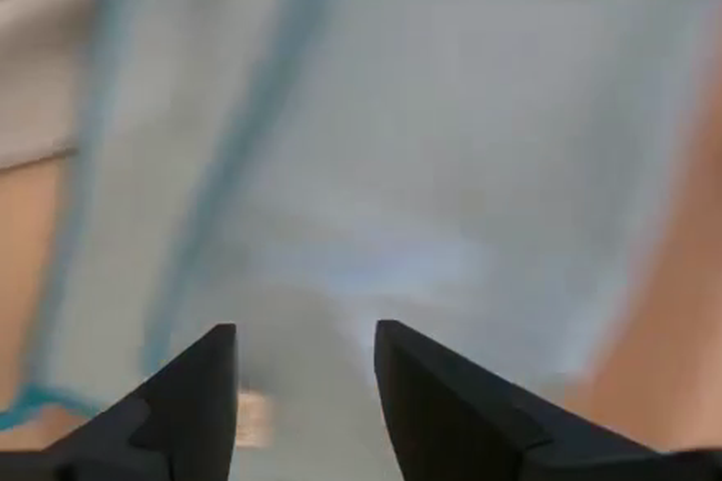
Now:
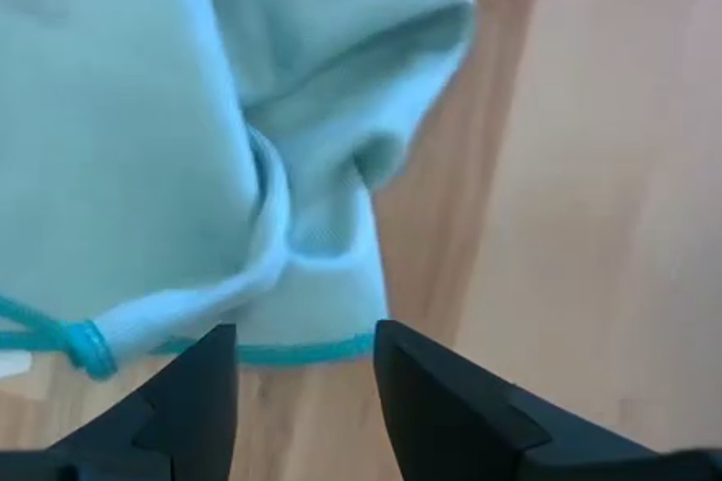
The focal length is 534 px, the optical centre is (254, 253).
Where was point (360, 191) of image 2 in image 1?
hidden
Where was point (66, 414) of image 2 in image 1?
out of view
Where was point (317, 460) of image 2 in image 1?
out of view
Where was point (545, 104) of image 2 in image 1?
out of view
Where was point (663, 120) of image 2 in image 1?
out of view
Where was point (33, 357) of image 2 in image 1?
out of view
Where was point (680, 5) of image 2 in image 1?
out of view
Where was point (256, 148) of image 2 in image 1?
hidden
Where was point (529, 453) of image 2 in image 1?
on the gripper
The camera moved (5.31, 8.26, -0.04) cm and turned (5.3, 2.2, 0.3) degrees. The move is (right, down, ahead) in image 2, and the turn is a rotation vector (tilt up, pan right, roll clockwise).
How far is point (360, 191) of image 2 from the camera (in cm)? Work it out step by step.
Same point in image 1: hidden, so can't triangulate
Depth by eye ≈ 15.9 cm
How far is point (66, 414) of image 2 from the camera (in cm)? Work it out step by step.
Same point in image 1: out of view, so can't triangulate
Depth by eye ≈ 18.8 cm
